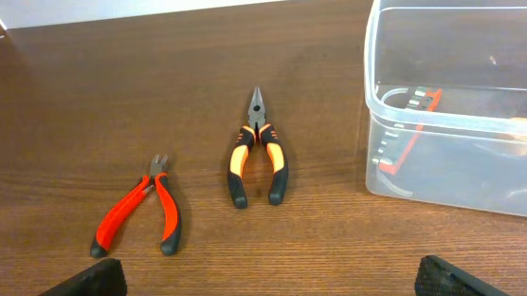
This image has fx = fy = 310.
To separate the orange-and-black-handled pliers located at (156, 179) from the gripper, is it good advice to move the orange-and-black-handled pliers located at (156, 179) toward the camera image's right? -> no
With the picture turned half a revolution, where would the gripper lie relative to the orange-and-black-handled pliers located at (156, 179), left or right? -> left
